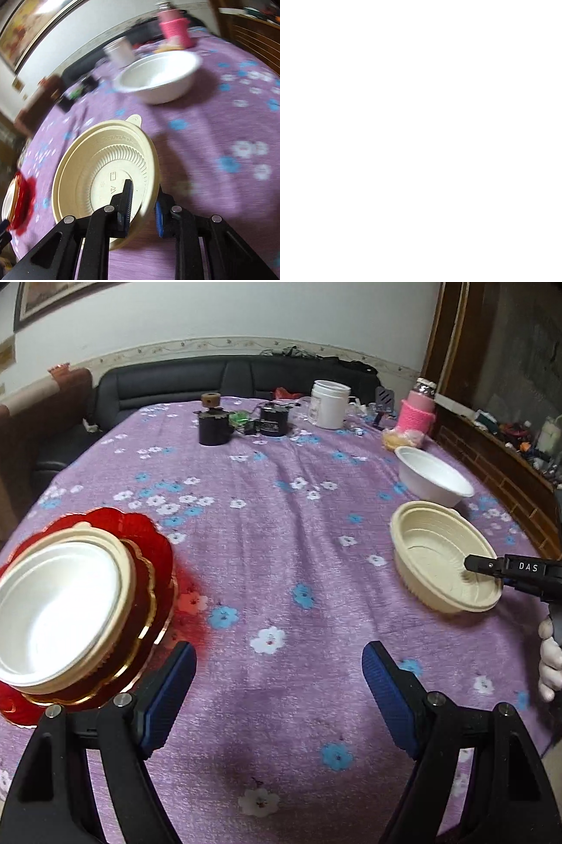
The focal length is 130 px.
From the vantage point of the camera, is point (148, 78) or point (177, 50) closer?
point (148, 78)

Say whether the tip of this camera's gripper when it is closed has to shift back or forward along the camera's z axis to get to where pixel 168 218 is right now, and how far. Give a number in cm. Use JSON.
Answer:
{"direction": "back", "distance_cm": 5.9}

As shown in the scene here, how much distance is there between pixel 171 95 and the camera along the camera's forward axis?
0.192m

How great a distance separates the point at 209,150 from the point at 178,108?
0.280 ft

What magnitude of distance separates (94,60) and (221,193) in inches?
64.24

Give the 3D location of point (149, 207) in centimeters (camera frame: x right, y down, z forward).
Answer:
(0.6, 4.5, 7.9)

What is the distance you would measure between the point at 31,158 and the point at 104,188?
0.448 meters

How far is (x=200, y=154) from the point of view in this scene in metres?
0.133

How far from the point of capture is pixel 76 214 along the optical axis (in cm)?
12.9

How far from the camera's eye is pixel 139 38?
107.1 centimetres

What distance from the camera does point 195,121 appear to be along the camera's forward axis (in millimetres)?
161

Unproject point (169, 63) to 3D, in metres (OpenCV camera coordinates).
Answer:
(0.061, -0.160, 0.236)

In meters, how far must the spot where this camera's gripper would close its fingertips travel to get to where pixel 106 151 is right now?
0.064

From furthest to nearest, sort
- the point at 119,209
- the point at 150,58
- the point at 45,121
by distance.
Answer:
the point at 45,121 → the point at 150,58 → the point at 119,209

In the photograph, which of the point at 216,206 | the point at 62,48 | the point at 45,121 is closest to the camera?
the point at 216,206

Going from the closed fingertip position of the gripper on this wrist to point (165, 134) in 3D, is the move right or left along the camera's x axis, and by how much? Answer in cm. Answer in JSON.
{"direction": "right", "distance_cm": 3.1}

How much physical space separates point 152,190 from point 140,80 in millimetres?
239

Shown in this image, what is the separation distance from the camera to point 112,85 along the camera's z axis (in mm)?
351

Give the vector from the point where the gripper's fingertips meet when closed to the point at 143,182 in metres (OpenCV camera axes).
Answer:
(0.002, -0.002, 0.002)

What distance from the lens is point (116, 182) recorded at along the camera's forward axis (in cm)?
14.5

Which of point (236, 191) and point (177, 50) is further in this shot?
point (177, 50)

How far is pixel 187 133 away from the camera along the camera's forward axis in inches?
6.13

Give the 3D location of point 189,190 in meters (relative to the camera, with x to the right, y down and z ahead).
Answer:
(0.049, 0.049, 0.118)

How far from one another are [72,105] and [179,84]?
0.410 meters

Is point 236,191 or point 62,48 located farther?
point 62,48

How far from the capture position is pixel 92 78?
0.410 meters

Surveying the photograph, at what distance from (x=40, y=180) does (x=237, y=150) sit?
0.403m
